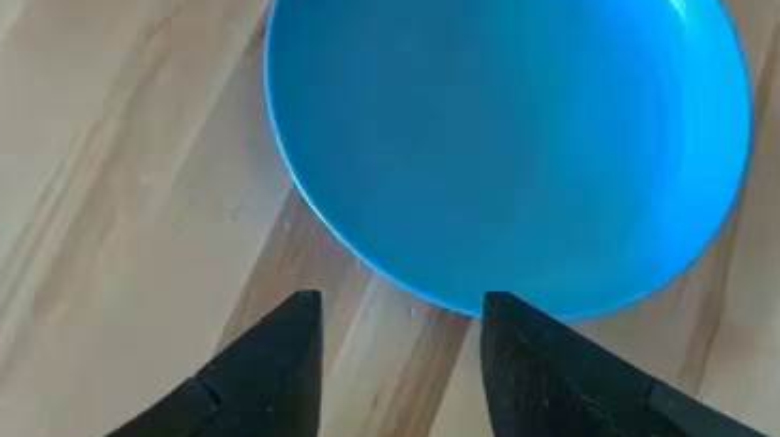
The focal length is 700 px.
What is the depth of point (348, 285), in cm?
27.7
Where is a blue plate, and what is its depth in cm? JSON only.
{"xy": [511, 101], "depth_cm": 30.0}
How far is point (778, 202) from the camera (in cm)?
30.9
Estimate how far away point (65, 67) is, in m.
0.287
